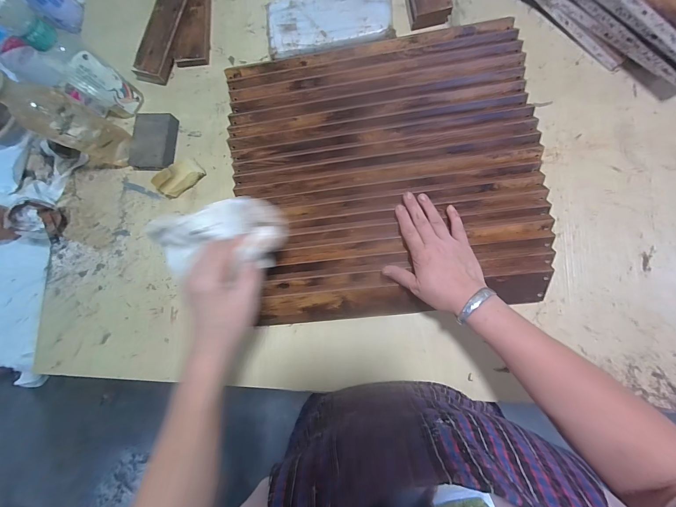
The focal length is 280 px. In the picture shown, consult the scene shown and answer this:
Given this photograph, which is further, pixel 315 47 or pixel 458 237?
pixel 315 47

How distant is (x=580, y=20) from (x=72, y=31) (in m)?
0.955

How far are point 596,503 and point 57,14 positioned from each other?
1.037 metres

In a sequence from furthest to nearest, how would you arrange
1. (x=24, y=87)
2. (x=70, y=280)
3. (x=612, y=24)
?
(x=70, y=280), (x=612, y=24), (x=24, y=87)

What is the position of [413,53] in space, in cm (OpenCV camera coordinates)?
(12.0, -31.6, 45.0)

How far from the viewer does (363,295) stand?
42.5 cm

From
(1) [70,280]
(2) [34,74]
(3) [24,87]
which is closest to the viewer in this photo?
(3) [24,87]

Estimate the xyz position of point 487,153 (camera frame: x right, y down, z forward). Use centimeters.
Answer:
(21.9, -14.7, 41.7)

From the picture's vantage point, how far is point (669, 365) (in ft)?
1.326

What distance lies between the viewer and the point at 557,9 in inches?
18.29

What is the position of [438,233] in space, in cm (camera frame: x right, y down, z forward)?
(13.6, -2.7, 38.4)

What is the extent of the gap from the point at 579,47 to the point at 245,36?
58.9 cm

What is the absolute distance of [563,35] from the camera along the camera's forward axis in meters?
0.478

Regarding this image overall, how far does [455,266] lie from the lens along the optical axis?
364 mm

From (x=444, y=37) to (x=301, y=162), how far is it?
300mm

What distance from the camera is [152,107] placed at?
0.550m

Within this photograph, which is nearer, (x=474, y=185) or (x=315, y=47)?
(x=474, y=185)

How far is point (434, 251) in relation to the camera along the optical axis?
1.235 feet

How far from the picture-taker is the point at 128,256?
20.24 inches

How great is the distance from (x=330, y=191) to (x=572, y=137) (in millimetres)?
399

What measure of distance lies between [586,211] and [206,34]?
2.420 feet

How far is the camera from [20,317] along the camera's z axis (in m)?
0.540

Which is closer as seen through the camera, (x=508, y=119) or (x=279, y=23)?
(x=508, y=119)
